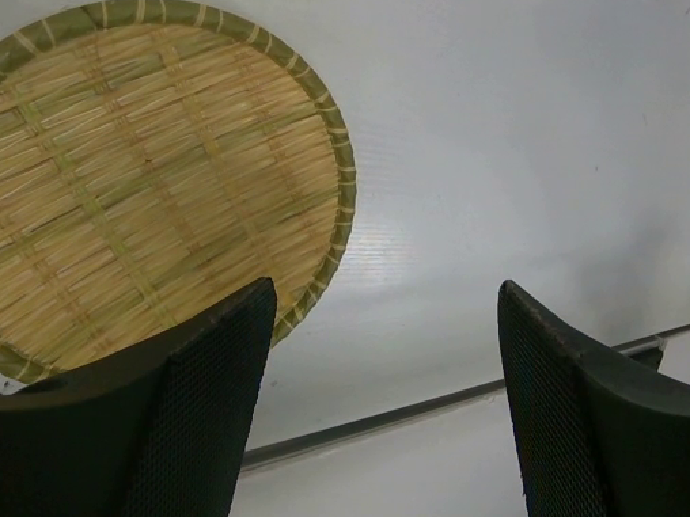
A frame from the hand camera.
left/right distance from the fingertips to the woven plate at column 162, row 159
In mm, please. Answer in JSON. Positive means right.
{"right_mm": -99}
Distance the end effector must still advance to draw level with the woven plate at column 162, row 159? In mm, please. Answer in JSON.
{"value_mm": 84}
